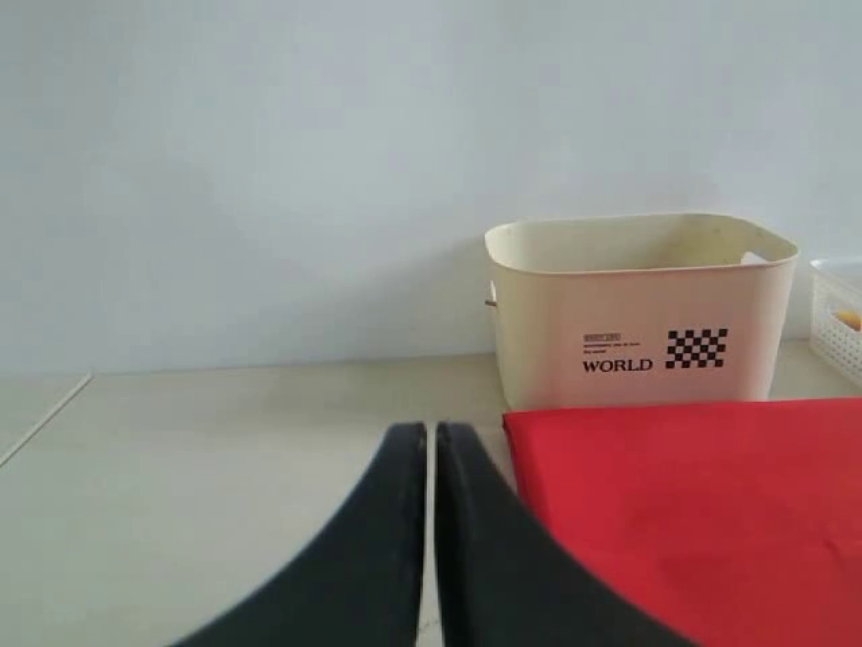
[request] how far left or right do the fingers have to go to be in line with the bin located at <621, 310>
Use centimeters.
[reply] 15.2 cm right
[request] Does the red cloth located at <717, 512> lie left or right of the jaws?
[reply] right
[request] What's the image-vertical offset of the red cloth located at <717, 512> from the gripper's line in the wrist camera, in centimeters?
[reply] 21.1 cm down
